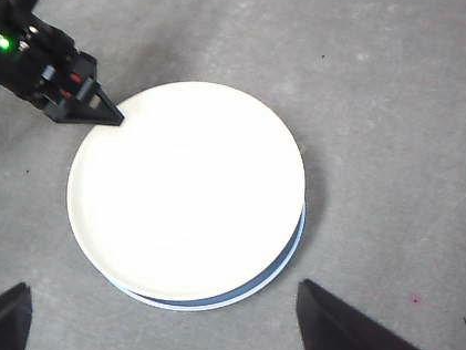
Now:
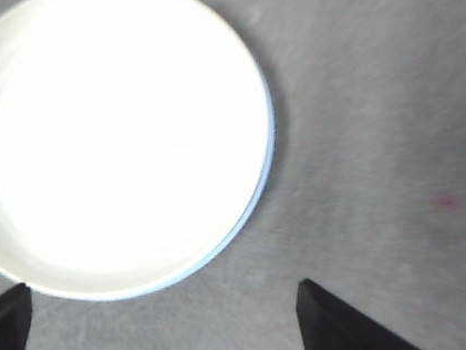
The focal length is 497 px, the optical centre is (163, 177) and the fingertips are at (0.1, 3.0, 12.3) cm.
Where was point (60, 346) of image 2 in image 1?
[121, 342]
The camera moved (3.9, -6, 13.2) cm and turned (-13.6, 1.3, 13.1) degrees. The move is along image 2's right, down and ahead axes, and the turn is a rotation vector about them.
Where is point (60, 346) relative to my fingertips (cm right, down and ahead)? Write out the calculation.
Match in image 1: (121, 342)
Lens distortion: small
Corrected for the turn = (121, 342) rotated by (13.6, -1.3, -13.1) degrees = (136, 226)
Disparity in y = 226 - 346 = -120 px
Pixels from centre = 226 - 177 = 49 px
Depth = (focal length × move down - pixels from centre × move ahead) / disparity = (497 × (-6) - 49 × 13.2) / (-120) = (-2982 - 646.8) / (-120) = -3628.8 / (-120) = 30.2 cm
Right of the camera = (x - centre x) × depth / focal length = (60 - 163) × 30.2 / 497 = -6.3 cm
Down from the camera = (y - centre y) × depth / focal length = (346 - 177) × 30.2 / 497 = 10.3 cm
Offset = (right, down, depth) - fingertips = (-6.3, 10.3, 30.2) - (0.1, 3.0, 12.3) = (-6.4, 7.3, 17.9) cm
Between the fingers? no
